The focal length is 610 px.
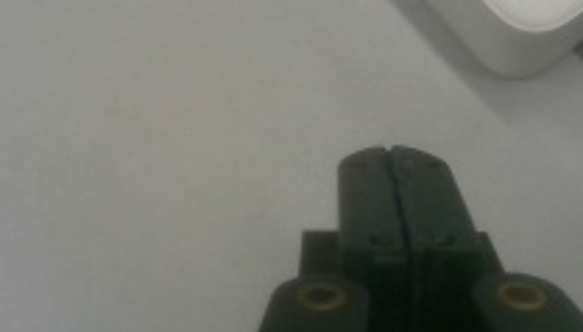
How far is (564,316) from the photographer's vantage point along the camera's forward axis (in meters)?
0.067

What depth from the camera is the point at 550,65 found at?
173 millimetres

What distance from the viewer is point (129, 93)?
0.191m

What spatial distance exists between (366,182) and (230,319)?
0.259ft

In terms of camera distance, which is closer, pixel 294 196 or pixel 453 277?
pixel 453 277

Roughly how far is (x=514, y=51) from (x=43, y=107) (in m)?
0.142

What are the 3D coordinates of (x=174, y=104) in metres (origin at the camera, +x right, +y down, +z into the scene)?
(-0.035, -0.019, 0.188)

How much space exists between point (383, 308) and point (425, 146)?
98mm

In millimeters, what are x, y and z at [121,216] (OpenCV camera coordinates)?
(-49, 15, 180)

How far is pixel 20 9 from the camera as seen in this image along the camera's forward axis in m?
0.206

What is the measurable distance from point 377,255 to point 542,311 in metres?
0.023

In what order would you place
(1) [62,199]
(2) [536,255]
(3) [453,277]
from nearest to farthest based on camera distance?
(3) [453,277] → (2) [536,255] → (1) [62,199]

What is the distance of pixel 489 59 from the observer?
0.551 ft

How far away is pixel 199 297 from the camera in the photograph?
0.171 m

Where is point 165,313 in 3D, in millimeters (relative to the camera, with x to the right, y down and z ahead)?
(-34, 41, 171)

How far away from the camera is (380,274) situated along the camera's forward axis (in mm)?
82

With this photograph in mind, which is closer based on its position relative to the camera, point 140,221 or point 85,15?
point 140,221

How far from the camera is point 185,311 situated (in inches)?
6.69

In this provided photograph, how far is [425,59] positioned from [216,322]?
0.318ft

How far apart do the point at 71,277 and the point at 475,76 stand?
5.14 inches

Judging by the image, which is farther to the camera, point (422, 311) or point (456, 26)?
point (456, 26)

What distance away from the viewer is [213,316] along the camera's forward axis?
16.9 centimetres

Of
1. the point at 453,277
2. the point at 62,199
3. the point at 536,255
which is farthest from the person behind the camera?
the point at 62,199
